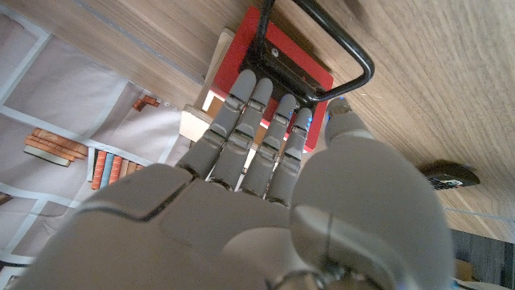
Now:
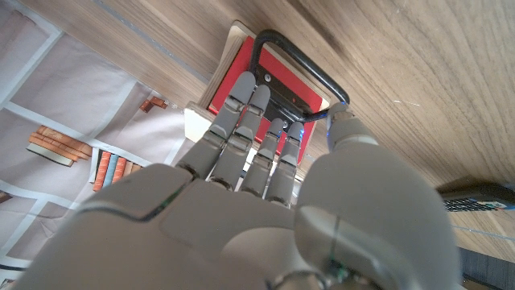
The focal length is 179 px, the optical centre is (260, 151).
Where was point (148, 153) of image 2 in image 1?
[143, 151]
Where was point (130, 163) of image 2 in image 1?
[126, 161]
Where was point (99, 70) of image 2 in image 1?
[90, 71]
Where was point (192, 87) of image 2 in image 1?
[183, 85]
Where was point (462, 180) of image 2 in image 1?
[428, 162]
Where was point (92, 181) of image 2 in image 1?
[89, 180]
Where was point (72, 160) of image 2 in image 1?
[69, 160]
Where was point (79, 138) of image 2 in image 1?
[74, 139]
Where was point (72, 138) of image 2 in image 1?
[68, 139]
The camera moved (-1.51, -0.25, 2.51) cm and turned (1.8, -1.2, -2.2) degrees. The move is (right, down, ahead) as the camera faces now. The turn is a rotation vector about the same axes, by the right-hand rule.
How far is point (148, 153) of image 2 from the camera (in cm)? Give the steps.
Match in image 1: (143, 151)
Lens distortion: small
Without the rotation = (143, 151) rotated by (-1.8, 1.2, 2.2) degrees = (148, 152)
Shift in y = 152 - 153 = -1 px, too small to triangulate
Estimated depth ≈ 53.1 cm
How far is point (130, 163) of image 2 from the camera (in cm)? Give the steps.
Match in image 1: (126, 161)
Lens distortion: small
Without the rotation = (126, 161) rotated by (-1.8, 1.2, 2.2) degrees = (131, 161)
Shift in y = 161 - 163 = -2 px, too small to triangulate
Estimated depth ≈ 51.3 cm
